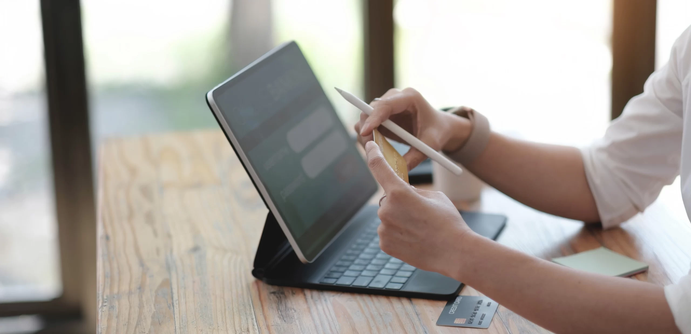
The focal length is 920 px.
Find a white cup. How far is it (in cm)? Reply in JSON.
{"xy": [456, 183], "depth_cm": 119.3}
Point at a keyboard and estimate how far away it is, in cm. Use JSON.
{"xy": [369, 265], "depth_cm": 98.6}
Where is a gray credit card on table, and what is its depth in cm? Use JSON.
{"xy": [468, 312], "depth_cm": 88.7}
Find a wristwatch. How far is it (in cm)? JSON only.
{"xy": [473, 137], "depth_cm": 109.8}
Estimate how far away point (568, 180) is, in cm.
109.6
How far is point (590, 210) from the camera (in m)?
1.087
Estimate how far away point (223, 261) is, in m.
1.024
